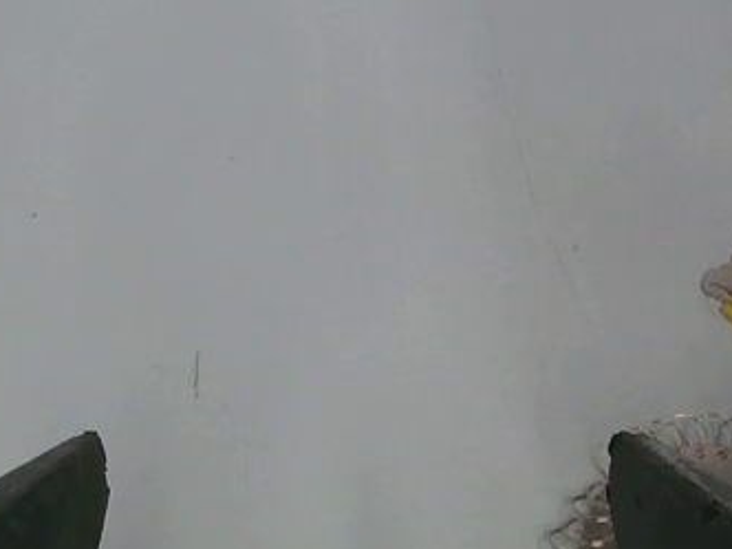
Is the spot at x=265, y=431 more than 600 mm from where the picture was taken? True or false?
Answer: false
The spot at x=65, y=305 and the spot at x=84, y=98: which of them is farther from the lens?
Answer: the spot at x=84, y=98
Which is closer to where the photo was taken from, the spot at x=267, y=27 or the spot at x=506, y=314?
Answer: the spot at x=506, y=314
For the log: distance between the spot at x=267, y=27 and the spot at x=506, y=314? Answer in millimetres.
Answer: roughly 264 mm
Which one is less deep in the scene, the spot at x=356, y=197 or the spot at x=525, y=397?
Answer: the spot at x=525, y=397
